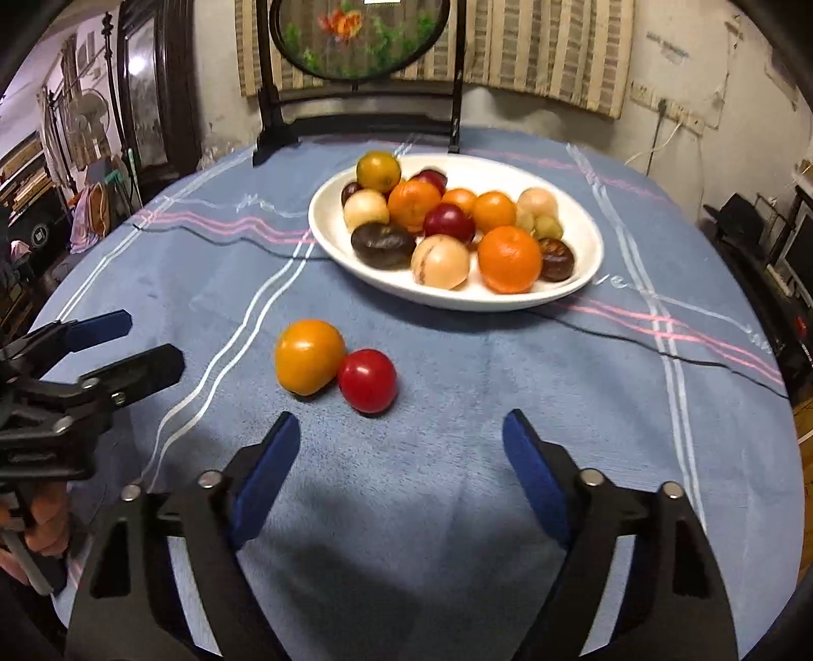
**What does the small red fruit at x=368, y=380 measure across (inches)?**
Approximately 1.2 in.

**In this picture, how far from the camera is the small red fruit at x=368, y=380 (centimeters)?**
It's 14.6 cm away.

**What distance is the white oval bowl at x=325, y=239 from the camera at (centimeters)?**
21.2 cm from the camera.

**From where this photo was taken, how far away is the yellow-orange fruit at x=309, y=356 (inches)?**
The yellow-orange fruit at x=309, y=356 sits about 5.9 in away.

